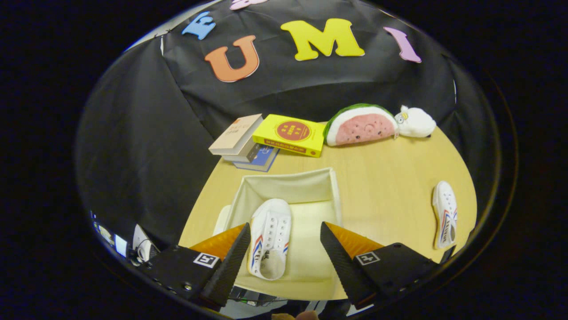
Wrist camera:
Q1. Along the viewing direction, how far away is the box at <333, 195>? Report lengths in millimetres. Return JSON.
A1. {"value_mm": 217}

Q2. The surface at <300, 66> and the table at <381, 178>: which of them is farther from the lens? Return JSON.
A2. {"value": "surface at <300, 66>"}

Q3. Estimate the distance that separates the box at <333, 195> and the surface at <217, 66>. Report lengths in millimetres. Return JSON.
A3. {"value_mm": 928}

